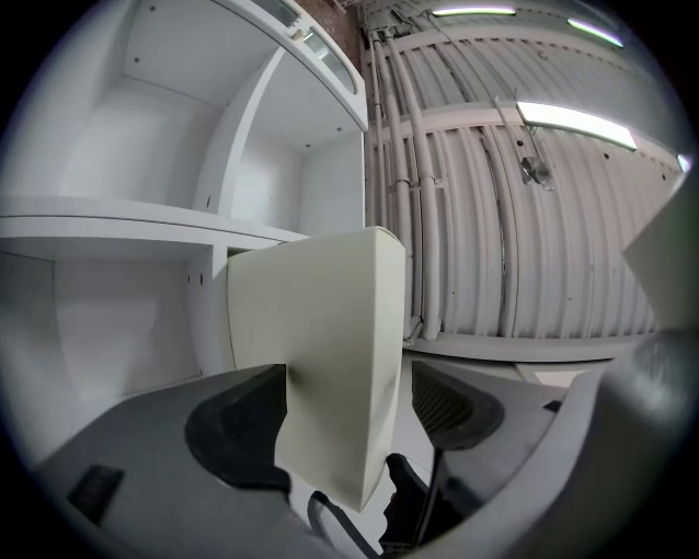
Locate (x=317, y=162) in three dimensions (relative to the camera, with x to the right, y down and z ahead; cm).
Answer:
(-10.9, -39.5, 49.1)

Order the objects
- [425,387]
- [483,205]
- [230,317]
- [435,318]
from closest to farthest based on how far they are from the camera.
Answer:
1. [425,387]
2. [230,317]
3. [435,318]
4. [483,205]

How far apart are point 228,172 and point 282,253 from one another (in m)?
0.14

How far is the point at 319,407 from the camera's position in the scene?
7.4 cm

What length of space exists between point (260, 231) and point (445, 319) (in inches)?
55.66

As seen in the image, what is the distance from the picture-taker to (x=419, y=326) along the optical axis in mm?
1193

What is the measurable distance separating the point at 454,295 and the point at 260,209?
1.36 metres

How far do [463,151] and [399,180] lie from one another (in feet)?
2.75

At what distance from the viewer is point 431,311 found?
35.22 inches

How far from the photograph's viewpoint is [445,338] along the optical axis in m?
1.10

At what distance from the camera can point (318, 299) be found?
0.258 feet

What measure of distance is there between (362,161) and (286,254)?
0.45 meters

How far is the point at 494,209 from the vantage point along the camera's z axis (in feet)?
3.29

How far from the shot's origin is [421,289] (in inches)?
50.65

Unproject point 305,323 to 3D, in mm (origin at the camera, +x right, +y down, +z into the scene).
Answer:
(-22, 22, 80)

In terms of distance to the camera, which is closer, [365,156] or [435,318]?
[435,318]

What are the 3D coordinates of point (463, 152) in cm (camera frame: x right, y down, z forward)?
(100.2, -111.5, 107.7)

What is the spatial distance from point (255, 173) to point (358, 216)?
0.32m

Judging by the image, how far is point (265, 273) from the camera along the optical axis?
0.340ft

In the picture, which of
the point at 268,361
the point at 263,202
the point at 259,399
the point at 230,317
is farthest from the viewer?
the point at 263,202

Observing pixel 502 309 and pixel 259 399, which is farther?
pixel 502 309

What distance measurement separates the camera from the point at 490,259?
41.08 inches

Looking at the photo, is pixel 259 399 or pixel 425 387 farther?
pixel 425 387
